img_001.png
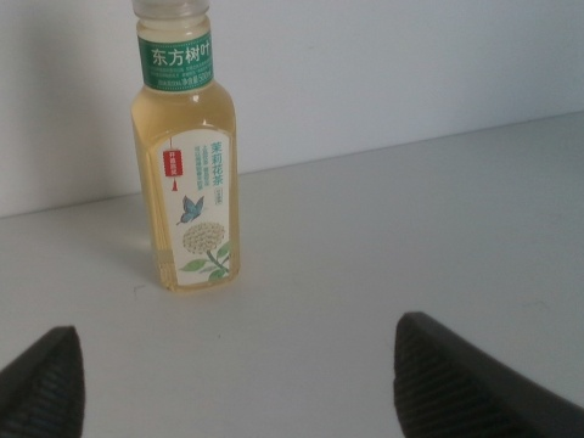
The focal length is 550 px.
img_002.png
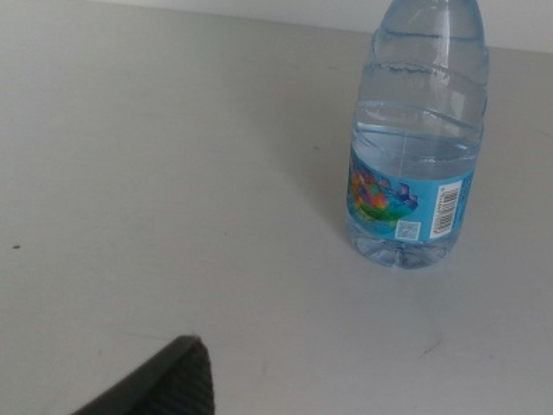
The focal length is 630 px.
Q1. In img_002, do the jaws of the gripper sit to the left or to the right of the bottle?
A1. left

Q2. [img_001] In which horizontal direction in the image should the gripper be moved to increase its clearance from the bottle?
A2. right

